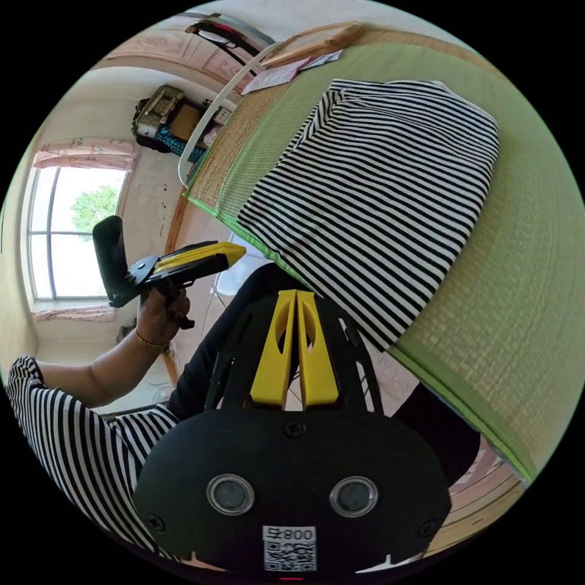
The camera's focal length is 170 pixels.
Operator: Can you tell me which is farther away, the striped shirt at (390,189) or the surface at (339,176)?
Robot: the surface at (339,176)
Operator: quick q: the surface at (172,347) farther from cam than the surface at (308,256)? (Y/N)
Robot: Y
Operator: Does the surface at (308,284) fall at a range of less than 20 cm from the camera? (Y/N)
Robot: N
Operator: Could you check which is nearer to the camera, the surface at (171,215) or the surface at (296,145)?
Robot: the surface at (296,145)
Operator: What is the distance between the camera and the surface at (165,205) (cm)?
Robot: 215.2 cm
